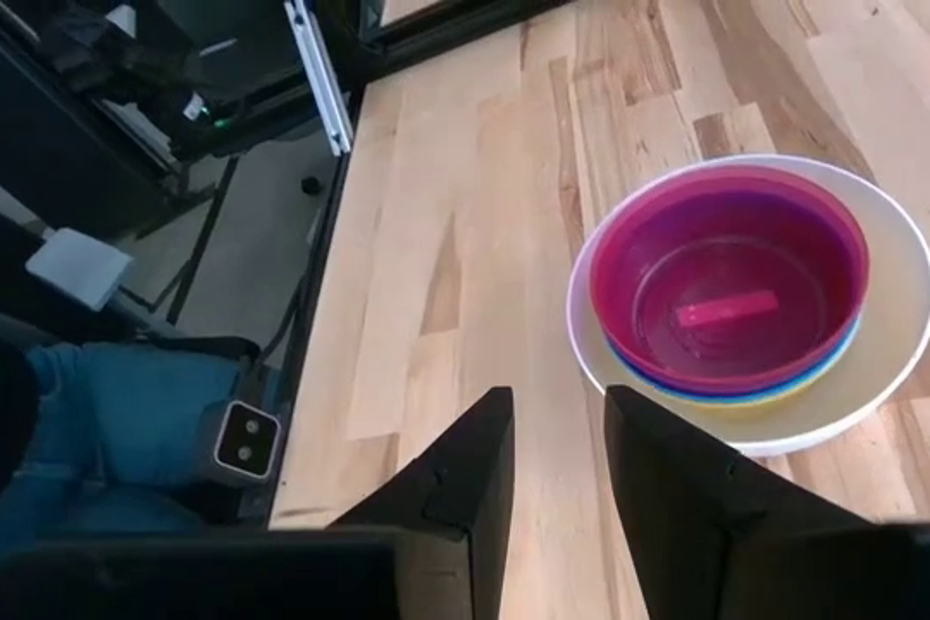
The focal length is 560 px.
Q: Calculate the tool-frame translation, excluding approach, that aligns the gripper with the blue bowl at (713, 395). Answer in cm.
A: 7.3 to the right, then 5.9 down
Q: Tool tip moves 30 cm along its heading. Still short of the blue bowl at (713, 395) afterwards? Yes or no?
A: No.
